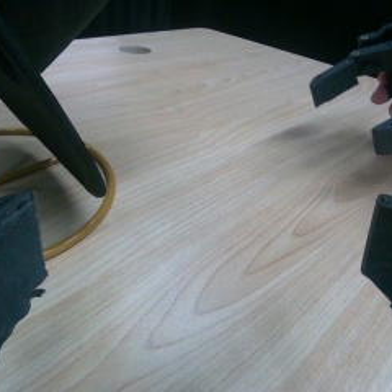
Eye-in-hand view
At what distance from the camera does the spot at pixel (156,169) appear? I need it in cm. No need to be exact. 27 centimeters.
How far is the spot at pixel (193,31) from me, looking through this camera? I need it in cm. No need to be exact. I'd say 70 centimeters.
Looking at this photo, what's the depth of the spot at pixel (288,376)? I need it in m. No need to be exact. The depth is 0.15 meters.
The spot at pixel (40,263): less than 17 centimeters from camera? yep
